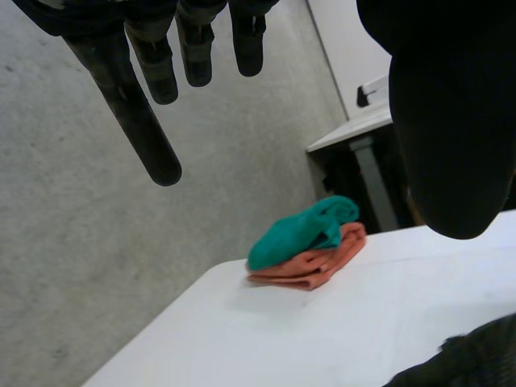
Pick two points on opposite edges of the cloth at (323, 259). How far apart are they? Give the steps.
Real size ≈ 21.2 cm
Edge pixels: (273, 283), (365, 239)
Size in pixels = √((365 - 273)² + (283 - 239)²) = 102 px
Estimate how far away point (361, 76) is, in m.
2.342
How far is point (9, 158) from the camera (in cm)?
56.9
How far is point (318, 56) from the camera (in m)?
2.371
